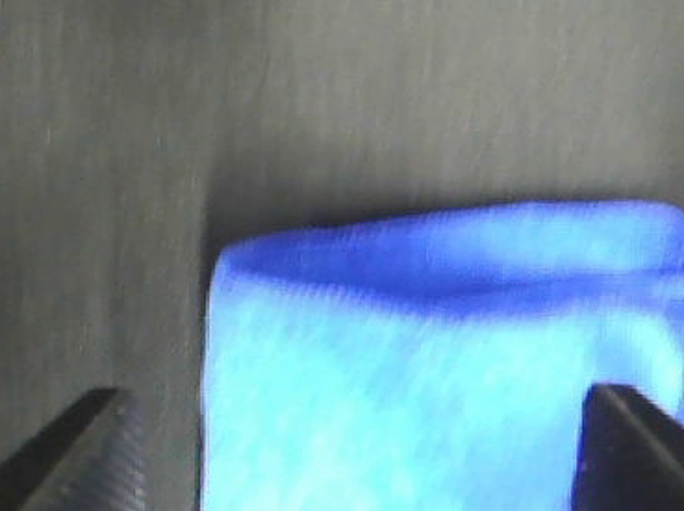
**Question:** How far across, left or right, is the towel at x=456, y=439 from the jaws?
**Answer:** Right by 2.8 cm.

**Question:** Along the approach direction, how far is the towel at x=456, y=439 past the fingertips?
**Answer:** 10.8 cm.

